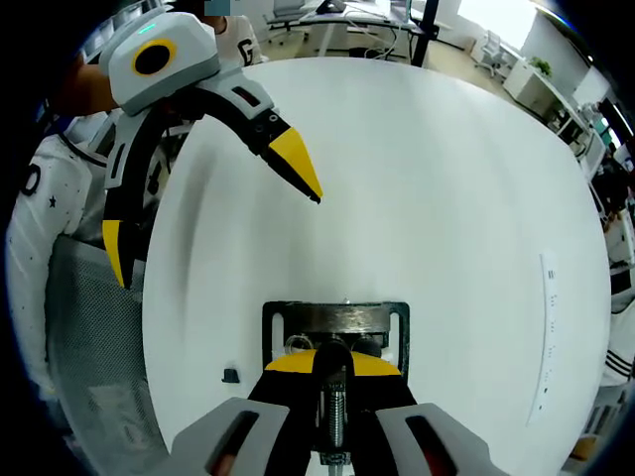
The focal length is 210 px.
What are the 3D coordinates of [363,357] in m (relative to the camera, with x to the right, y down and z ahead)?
(0.020, 0.057, 0.102)

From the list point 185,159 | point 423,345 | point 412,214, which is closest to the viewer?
point 423,345

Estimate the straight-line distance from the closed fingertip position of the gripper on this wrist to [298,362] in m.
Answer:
0.041

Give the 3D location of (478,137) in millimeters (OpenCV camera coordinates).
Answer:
(270, -201, 260)

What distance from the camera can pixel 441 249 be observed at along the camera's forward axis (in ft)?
0.686

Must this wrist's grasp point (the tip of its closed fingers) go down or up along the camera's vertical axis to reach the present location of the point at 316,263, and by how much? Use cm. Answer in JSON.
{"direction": "up", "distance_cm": 4.9}

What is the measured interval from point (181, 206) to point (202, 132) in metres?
0.145

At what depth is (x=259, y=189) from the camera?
0.758ft

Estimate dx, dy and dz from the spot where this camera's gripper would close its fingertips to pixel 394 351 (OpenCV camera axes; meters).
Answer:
(0.062, 0.037, 0.056)

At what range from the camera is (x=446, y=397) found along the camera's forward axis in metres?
0.164

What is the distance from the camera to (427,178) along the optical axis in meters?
0.234

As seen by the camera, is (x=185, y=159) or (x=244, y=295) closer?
(x=244, y=295)

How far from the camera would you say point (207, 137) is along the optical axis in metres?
0.263

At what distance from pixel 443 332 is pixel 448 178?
0.193 meters

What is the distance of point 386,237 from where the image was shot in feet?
0.700

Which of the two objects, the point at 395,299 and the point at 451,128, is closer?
the point at 395,299

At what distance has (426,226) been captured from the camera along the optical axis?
21.6 cm

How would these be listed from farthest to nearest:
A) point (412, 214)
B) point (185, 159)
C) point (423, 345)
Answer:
point (185, 159)
point (412, 214)
point (423, 345)

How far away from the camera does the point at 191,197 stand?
232mm

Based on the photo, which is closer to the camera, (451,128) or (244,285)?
(244,285)

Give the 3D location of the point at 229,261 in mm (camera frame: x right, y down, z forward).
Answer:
(-103, 12, 209)

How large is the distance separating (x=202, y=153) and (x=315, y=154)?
174 mm

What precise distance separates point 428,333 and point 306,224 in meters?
0.171

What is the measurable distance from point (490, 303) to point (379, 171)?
213 mm

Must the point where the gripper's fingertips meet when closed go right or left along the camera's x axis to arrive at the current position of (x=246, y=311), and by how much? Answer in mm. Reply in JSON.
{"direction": "left", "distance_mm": 84}

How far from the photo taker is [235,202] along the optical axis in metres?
0.228

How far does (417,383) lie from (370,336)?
9.9 centimetres
